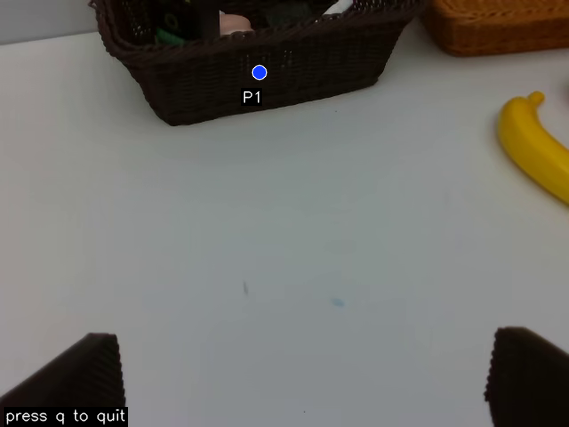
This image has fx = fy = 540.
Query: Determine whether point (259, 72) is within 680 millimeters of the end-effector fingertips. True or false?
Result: True.
